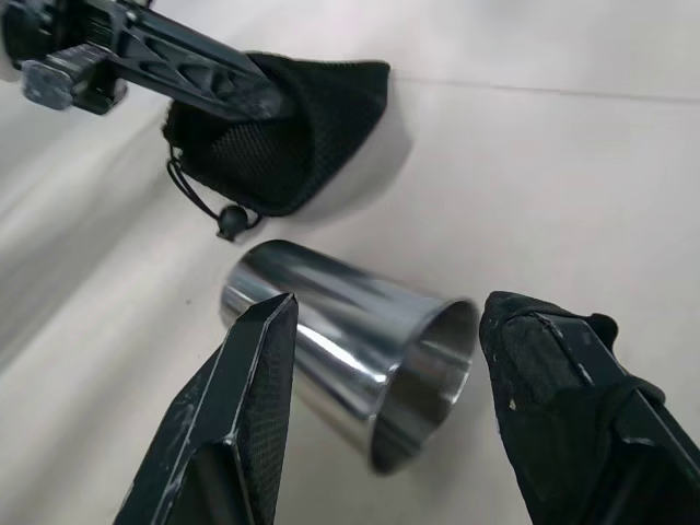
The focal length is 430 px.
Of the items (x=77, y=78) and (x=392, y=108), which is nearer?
(x=77, y=78)

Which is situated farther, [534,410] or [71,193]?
[71,193]

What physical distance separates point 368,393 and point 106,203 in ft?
0.84

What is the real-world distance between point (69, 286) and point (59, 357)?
49 mm

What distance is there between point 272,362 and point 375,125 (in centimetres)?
19.4

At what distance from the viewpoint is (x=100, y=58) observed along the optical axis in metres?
0.17

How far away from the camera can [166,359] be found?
0.20 meters

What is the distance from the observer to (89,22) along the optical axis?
6.53 inches

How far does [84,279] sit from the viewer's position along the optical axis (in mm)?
248

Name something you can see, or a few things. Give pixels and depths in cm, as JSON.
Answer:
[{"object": "cup", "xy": [350, 334], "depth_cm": 12.2}]

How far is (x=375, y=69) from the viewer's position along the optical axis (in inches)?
9.86

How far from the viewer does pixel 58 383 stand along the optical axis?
8.15 inches

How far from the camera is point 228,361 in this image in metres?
0.07

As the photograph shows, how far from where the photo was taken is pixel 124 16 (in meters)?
0.17

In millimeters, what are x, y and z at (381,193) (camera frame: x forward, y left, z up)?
(225, -19, 36)

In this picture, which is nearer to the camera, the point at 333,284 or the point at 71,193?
the point at 333,284

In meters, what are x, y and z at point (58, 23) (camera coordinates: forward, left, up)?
(0.165, 0.111, 0.093)

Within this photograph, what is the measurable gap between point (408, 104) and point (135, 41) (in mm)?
157
